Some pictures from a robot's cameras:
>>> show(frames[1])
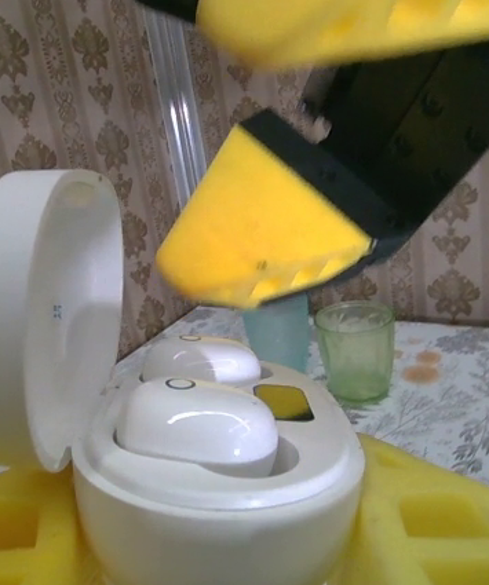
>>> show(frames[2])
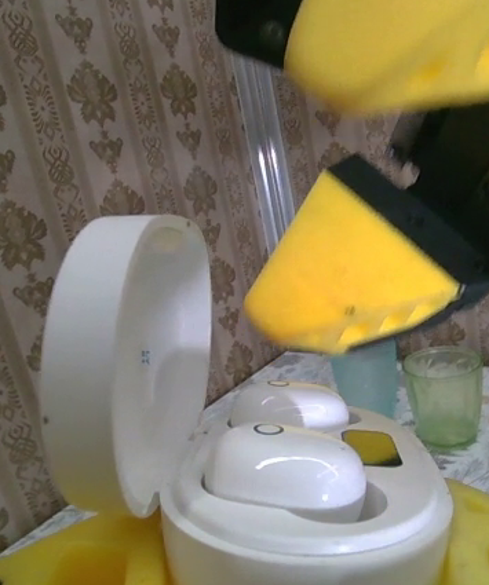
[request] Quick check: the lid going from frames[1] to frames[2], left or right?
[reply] right
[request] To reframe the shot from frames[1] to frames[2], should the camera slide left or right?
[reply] left
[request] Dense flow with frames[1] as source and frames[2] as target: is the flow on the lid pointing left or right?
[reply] right
